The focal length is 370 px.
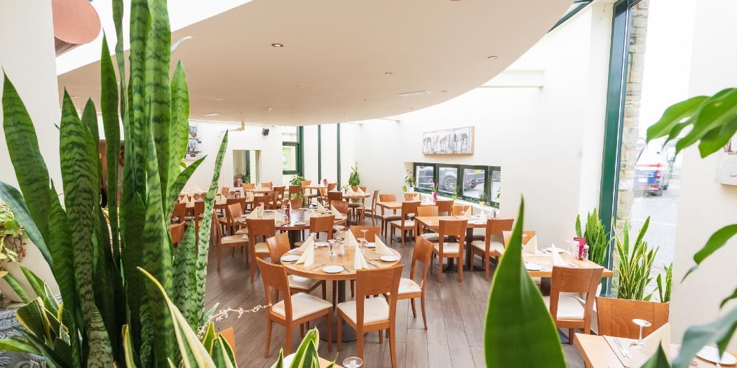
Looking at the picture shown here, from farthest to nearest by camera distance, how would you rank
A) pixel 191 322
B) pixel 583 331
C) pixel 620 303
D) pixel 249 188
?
pixel 249 188, pixel 583 331, pixel 620 303, pixel 191 322

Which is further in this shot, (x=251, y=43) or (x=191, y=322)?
(x=251, y=43)

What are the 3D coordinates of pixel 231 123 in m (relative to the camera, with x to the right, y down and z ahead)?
(-4.28, -1.88, 11.93)

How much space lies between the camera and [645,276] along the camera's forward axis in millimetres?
3103

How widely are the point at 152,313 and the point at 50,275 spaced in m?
1.22

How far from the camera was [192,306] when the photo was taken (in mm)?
841

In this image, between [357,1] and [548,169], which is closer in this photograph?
[357,1]

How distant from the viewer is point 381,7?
235 centimetres

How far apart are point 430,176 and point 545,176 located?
407cm

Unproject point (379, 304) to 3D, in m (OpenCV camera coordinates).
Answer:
(0.09, 1.03, 3.15)

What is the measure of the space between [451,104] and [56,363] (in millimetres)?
7574

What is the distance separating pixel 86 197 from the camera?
2.56 ft

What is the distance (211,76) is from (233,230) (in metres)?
2.62

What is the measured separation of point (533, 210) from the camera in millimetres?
5296

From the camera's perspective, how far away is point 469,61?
3601 mm

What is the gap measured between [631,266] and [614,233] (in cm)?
84

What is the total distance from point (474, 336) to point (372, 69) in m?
2.86

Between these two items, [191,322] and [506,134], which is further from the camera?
[506,134]

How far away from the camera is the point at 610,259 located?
13.1ft

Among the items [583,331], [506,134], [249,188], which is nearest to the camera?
[583,331]

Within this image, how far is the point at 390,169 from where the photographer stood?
10.5m

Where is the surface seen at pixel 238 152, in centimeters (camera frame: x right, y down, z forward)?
(-432, -104, 1266)

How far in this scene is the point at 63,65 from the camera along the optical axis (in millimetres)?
3993
